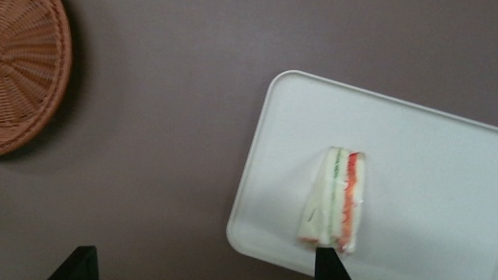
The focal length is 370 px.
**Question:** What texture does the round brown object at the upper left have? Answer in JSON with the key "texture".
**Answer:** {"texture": "woven"}

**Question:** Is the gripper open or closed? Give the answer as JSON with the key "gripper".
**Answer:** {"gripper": "open"}

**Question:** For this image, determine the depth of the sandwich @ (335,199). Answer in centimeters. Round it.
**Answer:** 46 cm

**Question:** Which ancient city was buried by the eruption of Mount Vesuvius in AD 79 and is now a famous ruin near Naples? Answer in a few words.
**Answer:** Pompeii

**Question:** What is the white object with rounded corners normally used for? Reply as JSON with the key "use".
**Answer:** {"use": "holding or carrying food and other items"}

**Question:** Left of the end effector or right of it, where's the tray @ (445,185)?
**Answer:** right

